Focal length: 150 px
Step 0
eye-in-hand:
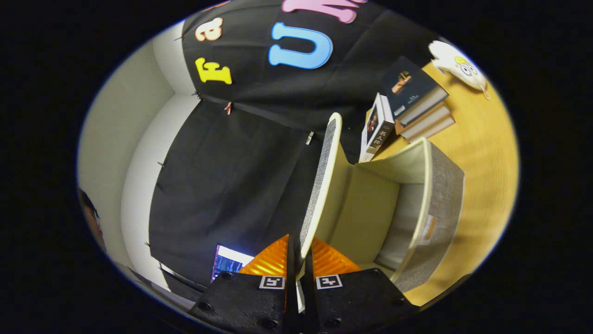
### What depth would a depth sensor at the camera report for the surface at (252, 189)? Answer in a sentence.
The surface at (252, 189) appears at a camera distance of 106.8 centimetres.

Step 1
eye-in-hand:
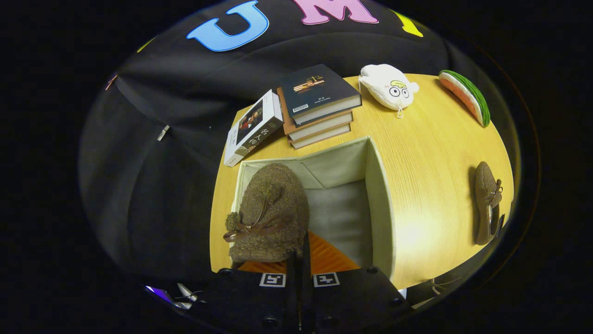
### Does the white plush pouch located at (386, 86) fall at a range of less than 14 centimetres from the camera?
No

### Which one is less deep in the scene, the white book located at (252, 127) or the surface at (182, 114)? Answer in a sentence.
Looking at the white book located at (252, 127) and the surface at (182, 114), the camera sits closer to the white book located at (252, 127).

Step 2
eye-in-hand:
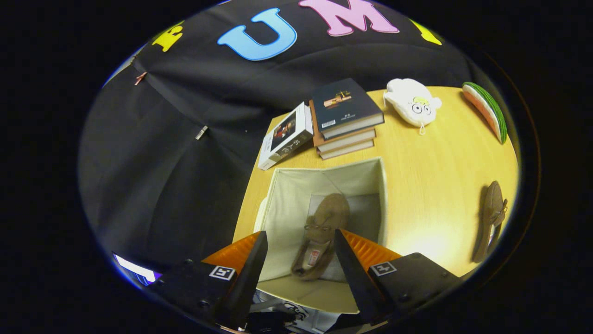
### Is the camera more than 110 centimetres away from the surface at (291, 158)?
No

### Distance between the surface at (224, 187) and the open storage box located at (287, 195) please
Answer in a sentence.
The straight-line distance between the surface at (224, 187) and the open storage box located at (287, 195) is 76.0 centimetres.

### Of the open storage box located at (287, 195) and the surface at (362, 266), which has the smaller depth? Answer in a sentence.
In the comparison between the open storage box located at (287, 195) and the surface at (362, 266), the closer to the camera is the surface at (362, 266).

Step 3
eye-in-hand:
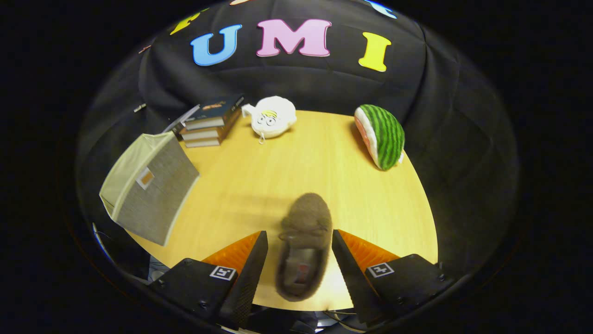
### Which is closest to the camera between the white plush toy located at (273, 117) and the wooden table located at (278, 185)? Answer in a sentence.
Measured from the camera, the closer of the white plush toy located at (273, 117) and the wooden table located at (278, 185) is the wooden table.

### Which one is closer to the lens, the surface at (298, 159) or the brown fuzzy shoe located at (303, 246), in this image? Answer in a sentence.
The surface at (298, 159) and the brown fuzzy shoe located at (303, 246) differ in depth, and the closer of them is the brown fuzzy shoe located at (303, 246).

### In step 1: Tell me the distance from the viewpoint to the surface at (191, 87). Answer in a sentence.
From the look of it, the surface at (191, 87) is 47.5 centimetres from the camera.

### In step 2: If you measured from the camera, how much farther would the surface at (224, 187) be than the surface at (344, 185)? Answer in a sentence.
The offset in depth of the surface at (224, 187) relative to the surface at (344, 185) is 60.6 centimetres.

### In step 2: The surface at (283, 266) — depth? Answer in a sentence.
The image puts the surface at (283, 266) at a depth of 28.4 centimetres.

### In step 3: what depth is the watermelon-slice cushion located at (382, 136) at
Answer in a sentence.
In camera coordinates, the watermelon-slice cushion located at (382, 136) has a depth of 38.6 centimetres.

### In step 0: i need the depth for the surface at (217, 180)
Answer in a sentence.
The estimated depth of the surface at (217, 180) from the camera is 106.5 centimetres.

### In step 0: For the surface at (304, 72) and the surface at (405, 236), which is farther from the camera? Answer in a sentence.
Given the surface at (304, 72) and the surface at (405, 236), the farther one from the lens is the surface at (304, 72).

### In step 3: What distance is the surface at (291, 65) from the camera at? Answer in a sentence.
Relative to the camera, the surface at (291, 65) sits at a depth of 55.8 centimetres.

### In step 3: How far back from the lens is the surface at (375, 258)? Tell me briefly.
The depth of the surface at (375, 258) is 8.3 centimetres.

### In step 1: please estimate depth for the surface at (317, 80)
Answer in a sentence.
The estimated depth of the surface at (317, 80) from the camera is 34.8 centimetres.

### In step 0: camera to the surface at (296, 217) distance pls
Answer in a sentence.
From where the picture was taken, the surface at (296, 217) is about 104.9 centimetres away.

